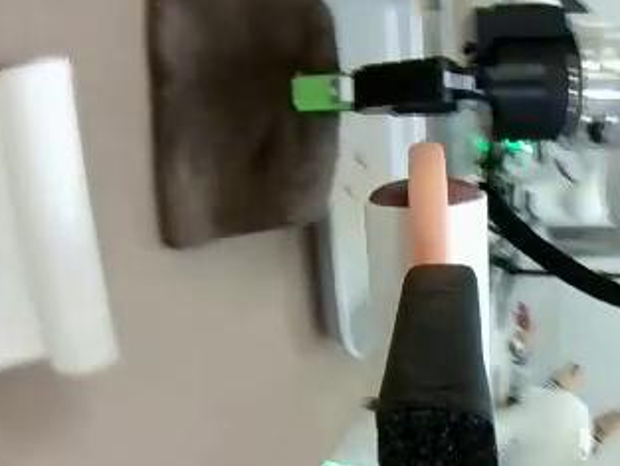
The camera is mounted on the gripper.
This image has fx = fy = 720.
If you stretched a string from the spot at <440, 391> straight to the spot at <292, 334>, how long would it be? 50.0 cm.
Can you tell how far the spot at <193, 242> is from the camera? 44.5 cm.
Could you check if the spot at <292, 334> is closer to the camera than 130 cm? Yes.
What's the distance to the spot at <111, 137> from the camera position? 38.2 cm.
